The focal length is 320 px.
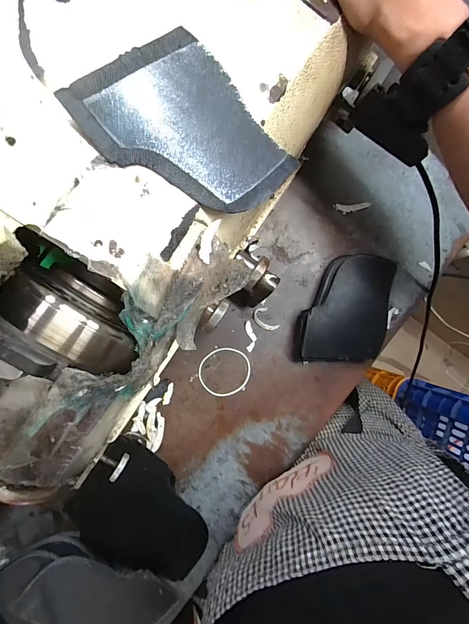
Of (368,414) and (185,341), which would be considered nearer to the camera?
(185,341)

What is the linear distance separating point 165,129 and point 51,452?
0.681 ft

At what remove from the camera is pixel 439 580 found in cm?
15.7

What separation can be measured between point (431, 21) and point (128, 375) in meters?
0.296

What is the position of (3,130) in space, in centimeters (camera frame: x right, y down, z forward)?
(-13.1, -10.3, 18.0)

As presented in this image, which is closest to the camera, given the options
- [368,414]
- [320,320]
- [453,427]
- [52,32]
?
[52,32]

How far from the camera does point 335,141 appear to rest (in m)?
0.353

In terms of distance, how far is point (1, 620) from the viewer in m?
0.282

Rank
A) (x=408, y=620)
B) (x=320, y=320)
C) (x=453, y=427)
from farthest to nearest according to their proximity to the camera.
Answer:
(x=453, y=427), (x=320, y=320), (x=408, y=620)

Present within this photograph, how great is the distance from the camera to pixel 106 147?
0.185 meters

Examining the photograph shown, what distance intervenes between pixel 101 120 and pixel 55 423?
18.0 cm

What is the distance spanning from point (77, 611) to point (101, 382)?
26.6 cm

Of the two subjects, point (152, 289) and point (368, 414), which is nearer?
point (152, 289)

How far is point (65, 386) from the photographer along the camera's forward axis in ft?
0.612

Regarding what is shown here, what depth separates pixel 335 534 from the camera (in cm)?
19.6

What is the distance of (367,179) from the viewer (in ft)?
1.194

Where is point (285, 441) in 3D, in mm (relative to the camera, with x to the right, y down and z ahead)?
(56, 143, 351)

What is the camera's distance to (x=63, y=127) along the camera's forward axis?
0.607 ft

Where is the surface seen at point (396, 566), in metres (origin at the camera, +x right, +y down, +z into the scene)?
(0.086, 0.135, 0.169)

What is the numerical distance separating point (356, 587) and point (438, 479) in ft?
0.285

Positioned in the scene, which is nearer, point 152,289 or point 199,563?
point 152,289

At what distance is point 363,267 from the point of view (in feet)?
1.119
